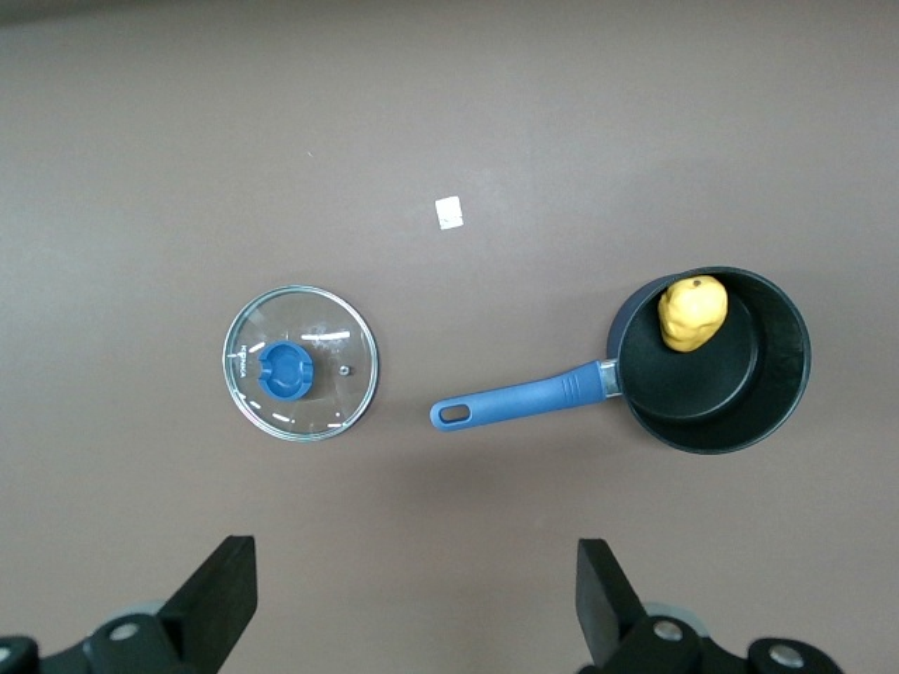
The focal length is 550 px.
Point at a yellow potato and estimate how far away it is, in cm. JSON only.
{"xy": [694, 302], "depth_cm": 46.3}
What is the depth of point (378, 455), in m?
0.601
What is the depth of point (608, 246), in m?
0.560
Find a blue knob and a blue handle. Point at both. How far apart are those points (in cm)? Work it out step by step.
Blue knob: pixel (285, 364), depth ≈ 54.7 cm
Blue handle: pixel (579, 386), depth ≈ 49.1 cm
Offset in the image plane ≈ 28.2 cm
Depth offset = 54.7 - 49.1 = 5.6 cm
Total distance = √(offset in the image plane² + depth offset²) = √(28.2² + 5.6²) = 28.8 cm
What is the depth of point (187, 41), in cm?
56.6
